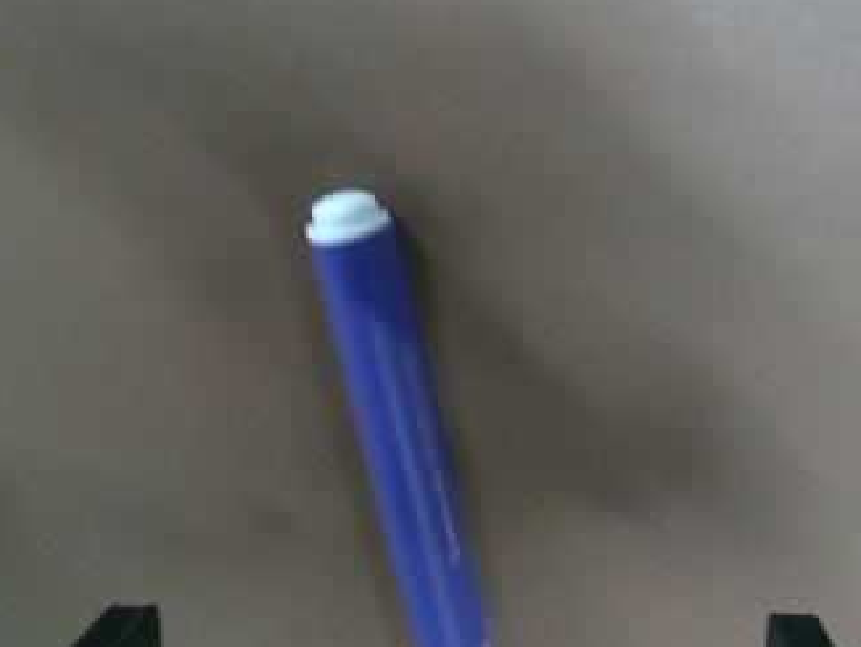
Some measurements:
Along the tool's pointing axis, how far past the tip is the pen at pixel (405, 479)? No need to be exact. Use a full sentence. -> In the pointing direction, the distance still to close between the jaws and the pen at pixel (405, 479) is 3cm.
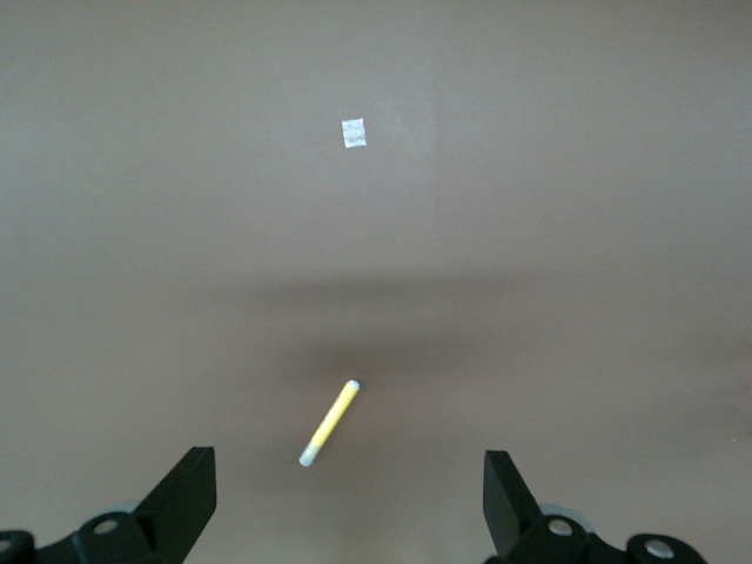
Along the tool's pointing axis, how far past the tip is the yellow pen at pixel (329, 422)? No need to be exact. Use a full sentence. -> In the pointing direction, the distance still to close between the jaws and the yellow pen at pixel (329, 422) is 40cm.
